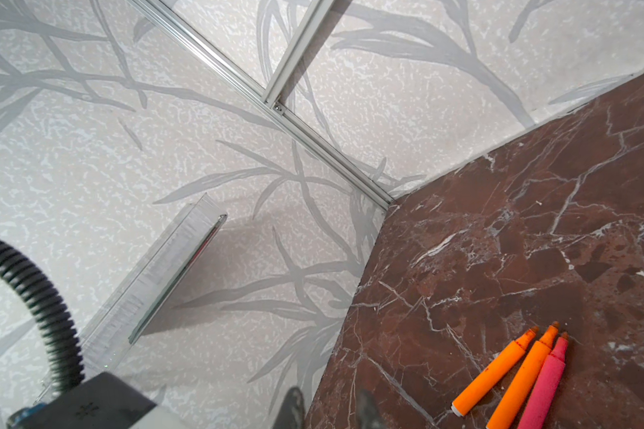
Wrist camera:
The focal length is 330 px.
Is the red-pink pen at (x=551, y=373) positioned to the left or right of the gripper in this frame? Looks like right.
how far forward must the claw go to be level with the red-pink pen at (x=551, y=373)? Approximately 14.6 centimeters.
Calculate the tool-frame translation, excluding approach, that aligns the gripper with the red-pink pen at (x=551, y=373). It's 21.1 centimeters right and 17.0 centimeters down in the gripper's frame.
